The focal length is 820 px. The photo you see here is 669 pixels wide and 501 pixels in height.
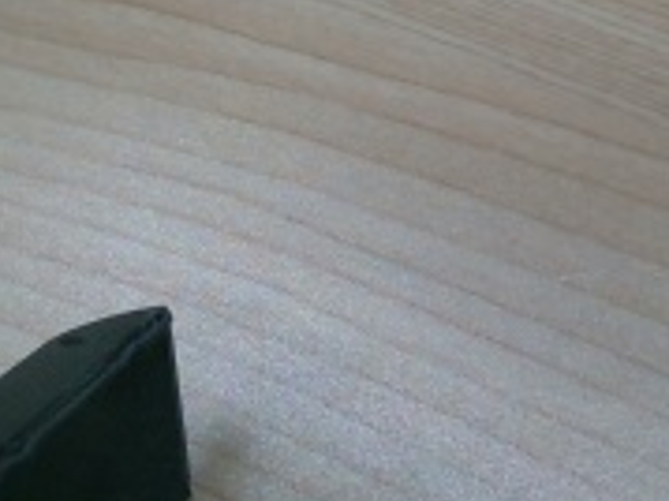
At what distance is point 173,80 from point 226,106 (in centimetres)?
1.1

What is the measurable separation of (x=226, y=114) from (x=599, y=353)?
6.7 cm

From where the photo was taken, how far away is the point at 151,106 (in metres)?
0.133

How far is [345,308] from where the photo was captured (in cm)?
11.0

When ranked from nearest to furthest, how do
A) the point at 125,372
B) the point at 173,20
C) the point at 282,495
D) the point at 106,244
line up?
the point at 125,372 < the point at 282,495 < the point at 106,244 < the point at 173,20

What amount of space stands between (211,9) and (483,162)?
0.180ft

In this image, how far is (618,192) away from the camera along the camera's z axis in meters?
0.112

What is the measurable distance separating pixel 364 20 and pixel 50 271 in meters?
0.061

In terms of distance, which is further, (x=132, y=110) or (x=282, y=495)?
(x=132, y=110)

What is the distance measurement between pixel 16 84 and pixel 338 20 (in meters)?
0.051

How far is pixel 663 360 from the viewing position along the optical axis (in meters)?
0.099

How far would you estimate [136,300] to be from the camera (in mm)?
117

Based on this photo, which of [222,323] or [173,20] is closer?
[222,323]

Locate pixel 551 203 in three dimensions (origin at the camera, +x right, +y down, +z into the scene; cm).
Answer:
(3.1, -0.7, 11.3)

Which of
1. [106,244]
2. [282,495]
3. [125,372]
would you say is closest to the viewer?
[125,372]

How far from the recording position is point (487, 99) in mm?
124

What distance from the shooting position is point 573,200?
0.113 m

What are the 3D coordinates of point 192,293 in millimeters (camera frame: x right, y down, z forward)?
(-18, 6, 115)

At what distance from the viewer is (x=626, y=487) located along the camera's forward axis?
0.092 meters

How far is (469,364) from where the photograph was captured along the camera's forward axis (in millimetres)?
103

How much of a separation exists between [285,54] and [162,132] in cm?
2.3

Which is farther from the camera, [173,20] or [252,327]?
[173,20]

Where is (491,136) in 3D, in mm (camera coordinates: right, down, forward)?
(24, -17, 120)
